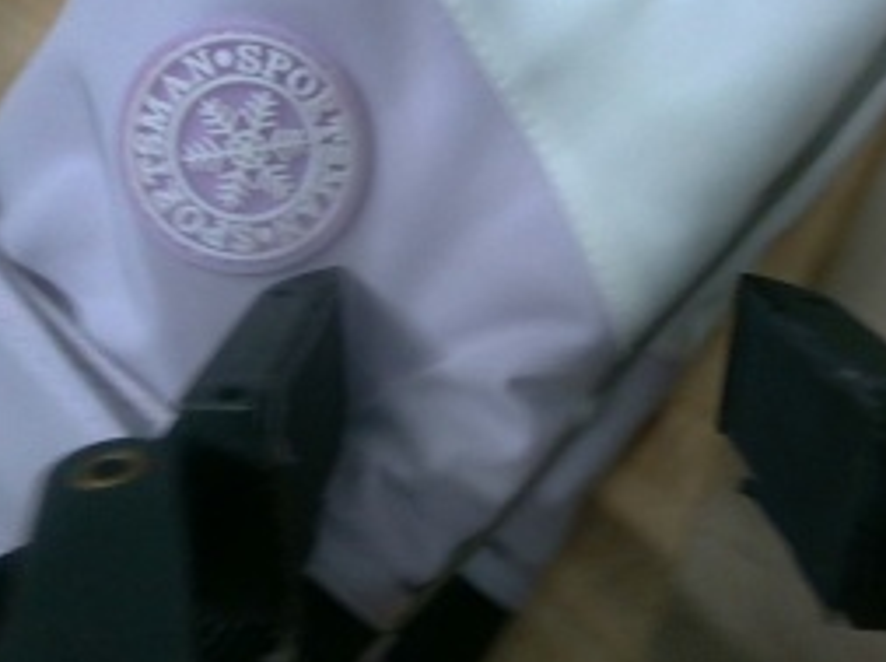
### For a 2 cm opening, is the round snowflake badge narrow enough?
1: Yes 2: No
2

### Looking at this photo, what's the depth of the round snowflake badge?
1: 16.8 cm 2: 5.6 cm 3: 9.7 cm 4: 29.3 cm
3

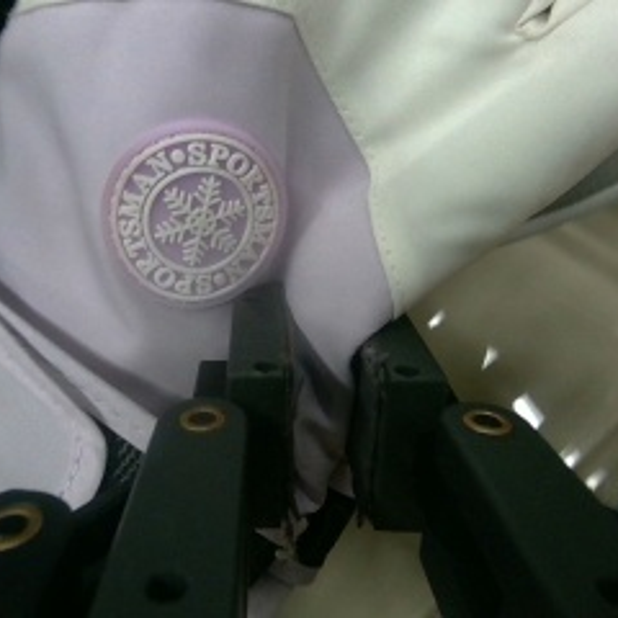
### Looking at this photo, what's the depth of the round snowflake badge?
1: 17.3 cm 2: 2.2 cm 3: 8.7 cm 4: 4.3 cm
3

